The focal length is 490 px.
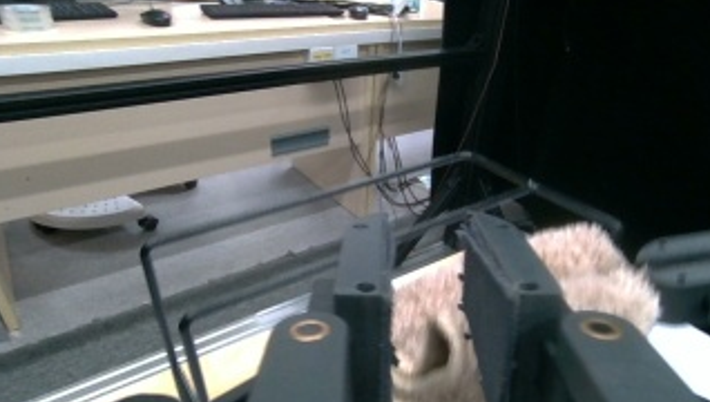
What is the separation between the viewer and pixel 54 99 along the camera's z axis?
0.877m

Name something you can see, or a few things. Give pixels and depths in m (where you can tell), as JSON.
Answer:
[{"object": "towel", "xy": [574, 264]}, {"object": "wooden desk", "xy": [181, 25], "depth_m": 1.331}]

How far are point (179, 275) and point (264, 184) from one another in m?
0.668

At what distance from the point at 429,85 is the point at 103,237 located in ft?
4.205

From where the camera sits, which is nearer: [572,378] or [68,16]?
[572,378]

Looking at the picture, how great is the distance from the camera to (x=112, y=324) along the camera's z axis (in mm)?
1376

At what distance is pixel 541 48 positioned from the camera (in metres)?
1.415

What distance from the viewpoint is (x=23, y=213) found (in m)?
1.249

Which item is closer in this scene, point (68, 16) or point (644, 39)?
point (644, 39)

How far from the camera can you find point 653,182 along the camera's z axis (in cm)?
122.6

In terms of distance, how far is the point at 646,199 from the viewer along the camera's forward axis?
124.9 cm

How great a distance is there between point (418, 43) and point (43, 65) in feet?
3.538

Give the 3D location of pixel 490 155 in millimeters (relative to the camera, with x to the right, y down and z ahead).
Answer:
(436, -146, 1553)

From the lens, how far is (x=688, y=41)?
110.2 cm

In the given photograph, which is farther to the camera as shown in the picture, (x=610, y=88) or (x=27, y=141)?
(x=610, y=88)

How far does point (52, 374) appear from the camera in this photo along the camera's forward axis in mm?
1222

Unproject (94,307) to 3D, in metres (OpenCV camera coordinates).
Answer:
(-0.759, 0.311, 1.433)

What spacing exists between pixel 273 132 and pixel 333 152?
1.380ft
